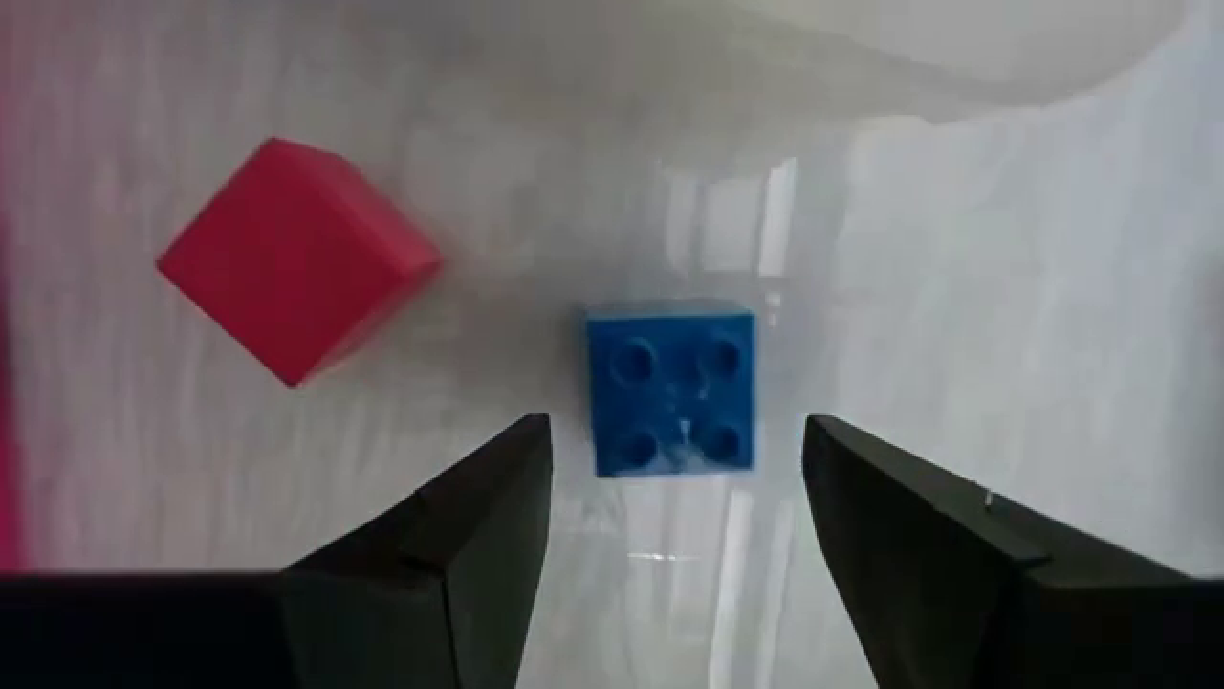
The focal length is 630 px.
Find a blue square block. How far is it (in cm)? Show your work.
Position in the image: (674, 351)
Endpoints: (591, 391), (751, 383)
Size in pixels = √((751 − 591)² + (391 − 383)²) = 160 px
Physical size ≈ 3.2 cm
Depth = focal length × physical size / size in pixels = 630 × 3.2 / 160 = 12.6 cm
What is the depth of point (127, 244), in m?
0.13
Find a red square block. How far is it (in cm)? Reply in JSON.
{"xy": [299, 259], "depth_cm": 10.7}
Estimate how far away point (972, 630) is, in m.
0.06
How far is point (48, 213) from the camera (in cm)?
13.2
